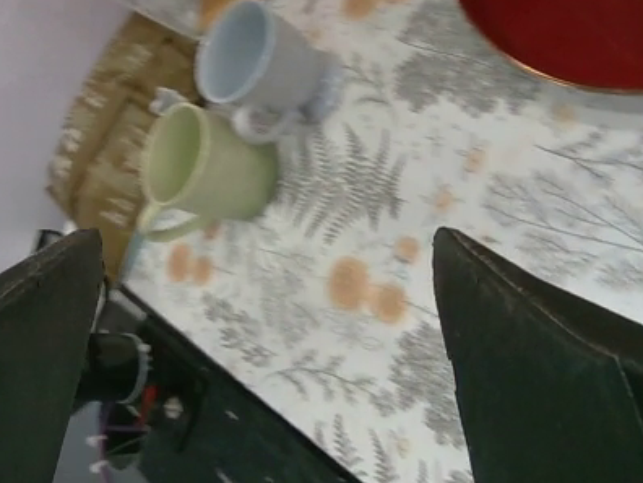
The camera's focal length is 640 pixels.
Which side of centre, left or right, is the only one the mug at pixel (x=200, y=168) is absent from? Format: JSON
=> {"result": "right"}
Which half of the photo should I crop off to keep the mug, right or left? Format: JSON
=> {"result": "right"}
